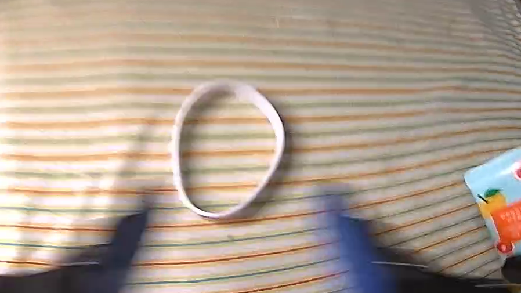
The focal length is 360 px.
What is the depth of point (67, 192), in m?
0.162
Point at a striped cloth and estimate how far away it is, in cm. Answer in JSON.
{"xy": [65, 30], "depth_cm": 20.1}
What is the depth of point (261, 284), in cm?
16.1
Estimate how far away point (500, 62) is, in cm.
27.3
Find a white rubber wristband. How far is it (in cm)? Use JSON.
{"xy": [245, 93], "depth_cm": 20.5}
